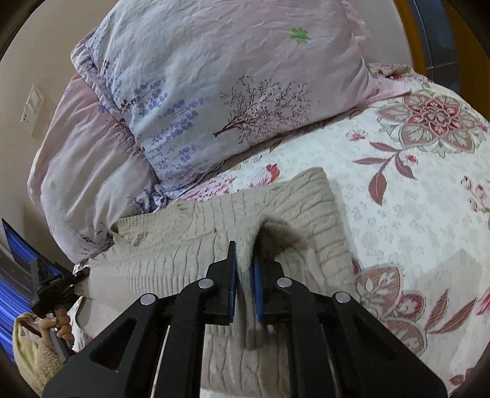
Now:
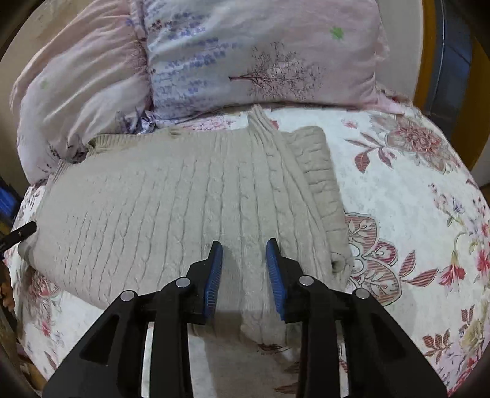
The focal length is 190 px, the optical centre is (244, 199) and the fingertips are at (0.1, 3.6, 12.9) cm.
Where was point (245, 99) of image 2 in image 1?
[239, 148]
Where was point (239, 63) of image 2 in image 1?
[216, 116]
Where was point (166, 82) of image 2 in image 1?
[158, 157]
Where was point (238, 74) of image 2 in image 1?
[221, 127]
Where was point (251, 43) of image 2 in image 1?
[217, 91]
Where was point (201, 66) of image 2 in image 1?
[181, 133]
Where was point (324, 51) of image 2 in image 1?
[295, 64]
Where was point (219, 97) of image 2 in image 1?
[212, 156]
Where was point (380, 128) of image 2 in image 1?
[391, 124]
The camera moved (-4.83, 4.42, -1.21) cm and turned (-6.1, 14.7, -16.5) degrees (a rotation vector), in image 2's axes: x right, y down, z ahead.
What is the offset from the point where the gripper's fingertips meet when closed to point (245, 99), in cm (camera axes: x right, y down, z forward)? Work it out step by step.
Match in image 1: (239, 148)
Lens distortion: significant, but it mostly cancels in the depth
With the camera's turn undone = (239, 148) rotated by (6.1, -14.7, 16.5) degrees = (207, 117)
Shift in x = 207 - 245 = -38 px
Pixels from centre = 207 - 244 = -37 px
Depth = (focal length · move right - pixels from centre · move ahead) / shift = (190 · (-4.83) - (-37) · (-1.21)) / (-38) = (-917.7 - 44.77) / (-38) = -962.47 / (-38) = 25.3 cm
Right of the camera ≈ 0.0 cm
Down from the camera ≈ -15.0 cm
Offset = (right, down, depth) - fingertips = (0.0, -15.0, 25.3) - (0.1, 3.6, 12.9) = (-0.1, -18.6, 12.4) cm
Would closing now pinch that exact spot? no
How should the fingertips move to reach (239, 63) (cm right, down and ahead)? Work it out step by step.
Match in image 1: (216, 116)
Lens distortion: significant, but it mostly cancels in the depth
With the camera's turn undone = (216, 116) rotated by (6.1, -14.7, 16.5) degrees = (192, 72)
Shift in x = 192 - 239 = -47 px
Pixels from centre = 192 - 244 = -52 px
Depth = (focal length · move right - pixels from centre · move ahead) / shift = (190 · (-4.83) - (-52) · (-1.21)) / (-47) = (-917.7 - 62.92) / (-47) = -980.62 / (-47) = 20.9 cm
Right of the camera ≈ -0.7 cm
Down from the camera ≈ -18.7 cm
Offset = (right, down, depth) - fingertips = (-0.7, -18.7, 20.9) - (0.1, 3.6, 12.9) = (-0.8, -22.3, 8.0) cm
Would closing now pinch that exact spot? no
